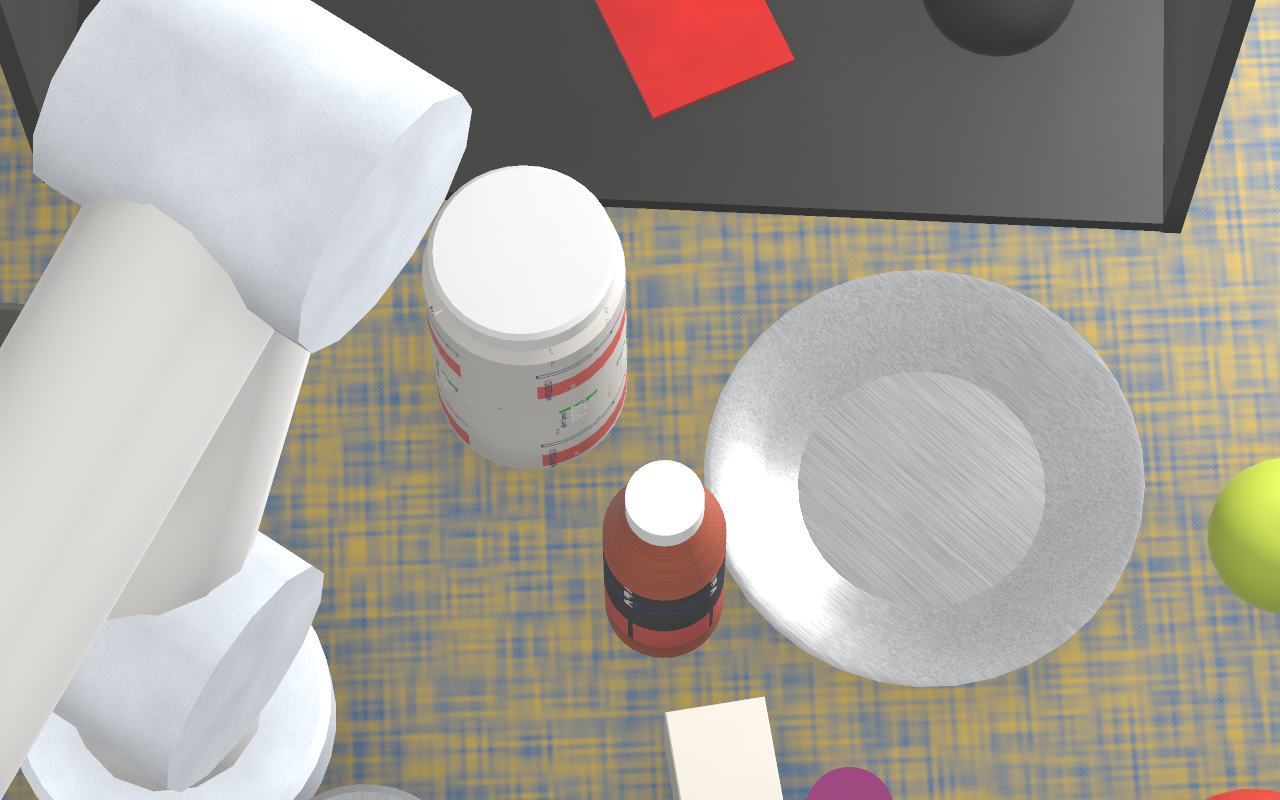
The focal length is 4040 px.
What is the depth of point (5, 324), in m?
1.60
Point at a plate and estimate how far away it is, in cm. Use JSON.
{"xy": [925, 478], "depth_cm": 165.6}
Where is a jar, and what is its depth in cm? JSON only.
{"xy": [527, 317], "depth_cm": 152.6}
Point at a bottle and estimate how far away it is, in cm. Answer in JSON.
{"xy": [664, 561], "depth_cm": 153.6}
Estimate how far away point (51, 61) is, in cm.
166.3
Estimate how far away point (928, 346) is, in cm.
167.1
